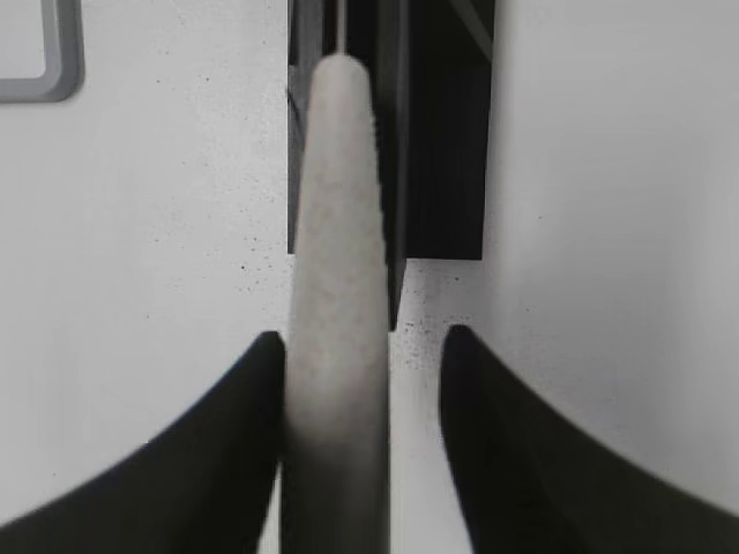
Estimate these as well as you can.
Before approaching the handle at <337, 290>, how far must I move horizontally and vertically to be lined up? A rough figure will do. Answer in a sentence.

That's 0 cm to the left and 3 cm up.

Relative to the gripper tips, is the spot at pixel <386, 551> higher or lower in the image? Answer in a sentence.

The spot at pixel <386, 551> is lower in the image.

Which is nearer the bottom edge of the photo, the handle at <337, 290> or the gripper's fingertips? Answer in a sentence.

The gripper's fingertips are nearer the bottom of the photo than the handle at <337, 290>.

